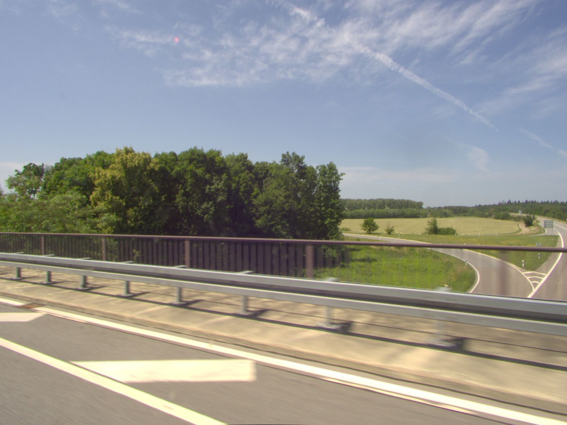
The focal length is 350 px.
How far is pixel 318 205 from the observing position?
5633cm

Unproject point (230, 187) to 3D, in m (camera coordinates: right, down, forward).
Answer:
(-5.78, -2.59, 37.32)

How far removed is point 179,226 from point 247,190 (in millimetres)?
9991

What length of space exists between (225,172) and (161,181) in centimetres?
781

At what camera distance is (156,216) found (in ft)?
110

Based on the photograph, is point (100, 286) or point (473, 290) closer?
point (100, 286)

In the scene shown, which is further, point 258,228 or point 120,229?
point 258,228

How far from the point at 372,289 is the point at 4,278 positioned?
107 feet

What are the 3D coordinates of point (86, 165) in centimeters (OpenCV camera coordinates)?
(-2399, -547, 4105)

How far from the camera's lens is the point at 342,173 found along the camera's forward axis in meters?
56.1

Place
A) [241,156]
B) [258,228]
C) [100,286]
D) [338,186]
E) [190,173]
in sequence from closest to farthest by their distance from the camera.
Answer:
[100,286] < [190,173] < [258,228] < [241,156] < [338,186]

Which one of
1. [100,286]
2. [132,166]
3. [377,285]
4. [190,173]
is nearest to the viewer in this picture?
[100,286]

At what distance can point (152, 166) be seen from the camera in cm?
3395

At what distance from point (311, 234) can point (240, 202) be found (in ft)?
54.6

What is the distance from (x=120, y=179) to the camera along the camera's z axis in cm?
3198

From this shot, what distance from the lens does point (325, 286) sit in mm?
38097

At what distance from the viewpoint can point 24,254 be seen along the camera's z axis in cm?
821

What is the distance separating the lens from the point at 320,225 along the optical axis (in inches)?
2258

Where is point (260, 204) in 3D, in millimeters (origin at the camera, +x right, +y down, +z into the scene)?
(-2842, -906, 42153)

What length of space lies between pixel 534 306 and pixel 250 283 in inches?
1026

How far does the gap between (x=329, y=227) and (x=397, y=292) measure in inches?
894

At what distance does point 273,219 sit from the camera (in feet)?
134
